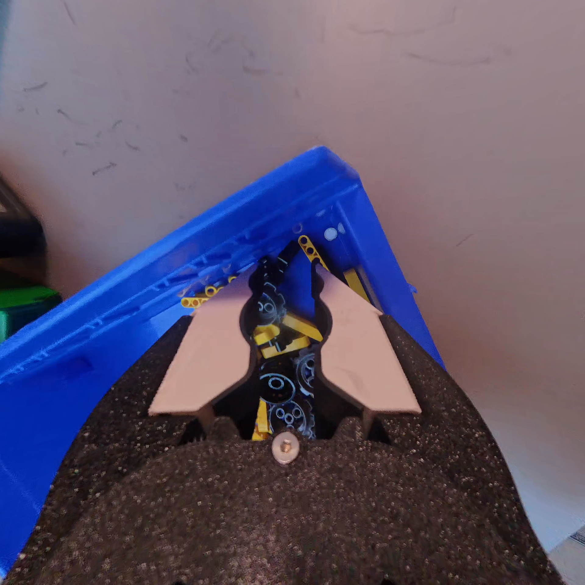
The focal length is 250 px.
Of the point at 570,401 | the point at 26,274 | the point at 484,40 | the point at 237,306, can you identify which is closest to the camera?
the point at 237,306

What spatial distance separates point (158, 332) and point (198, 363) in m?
0.16

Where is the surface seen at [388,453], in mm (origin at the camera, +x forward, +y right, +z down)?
(51, 20, 34)

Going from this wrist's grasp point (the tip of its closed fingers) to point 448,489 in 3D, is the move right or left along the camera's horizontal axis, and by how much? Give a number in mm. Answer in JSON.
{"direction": "right", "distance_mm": 29}

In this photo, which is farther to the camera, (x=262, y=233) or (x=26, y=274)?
(x=26, y=274)

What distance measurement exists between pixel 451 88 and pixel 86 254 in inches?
11.39

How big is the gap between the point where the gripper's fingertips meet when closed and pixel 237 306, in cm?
6.1

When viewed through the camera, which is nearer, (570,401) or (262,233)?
(262,233)

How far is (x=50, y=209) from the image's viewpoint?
0.20 metres

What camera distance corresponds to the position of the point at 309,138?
161 mm

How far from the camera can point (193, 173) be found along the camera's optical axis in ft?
0.59

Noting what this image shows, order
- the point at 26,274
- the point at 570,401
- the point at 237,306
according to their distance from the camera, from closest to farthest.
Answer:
the point at 237,306 < the point at 570,401 < the point at 26,274

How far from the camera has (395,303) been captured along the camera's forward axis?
0.412 ft

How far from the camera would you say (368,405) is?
6.4 centimetres

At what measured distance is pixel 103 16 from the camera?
0.537ft

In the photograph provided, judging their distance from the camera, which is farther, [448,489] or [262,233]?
[262,233]

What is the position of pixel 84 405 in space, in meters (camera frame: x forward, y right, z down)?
(0.218, -0.184, 0.100)

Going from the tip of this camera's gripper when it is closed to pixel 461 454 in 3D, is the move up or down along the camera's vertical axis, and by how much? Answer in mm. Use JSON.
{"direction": "down", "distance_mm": 51}

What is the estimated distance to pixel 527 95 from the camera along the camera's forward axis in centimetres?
13.7

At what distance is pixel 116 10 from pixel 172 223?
137 millimetres

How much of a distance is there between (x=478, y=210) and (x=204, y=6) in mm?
213

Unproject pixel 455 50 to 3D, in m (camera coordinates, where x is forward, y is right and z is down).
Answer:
(0.138, 0.091, -0.136)

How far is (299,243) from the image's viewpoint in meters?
0.17

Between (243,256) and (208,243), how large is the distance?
0.165ft

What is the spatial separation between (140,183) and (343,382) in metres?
0.21

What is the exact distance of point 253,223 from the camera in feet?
0.32

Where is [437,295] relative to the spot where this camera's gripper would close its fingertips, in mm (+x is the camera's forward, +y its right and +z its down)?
(17, 101, 17)
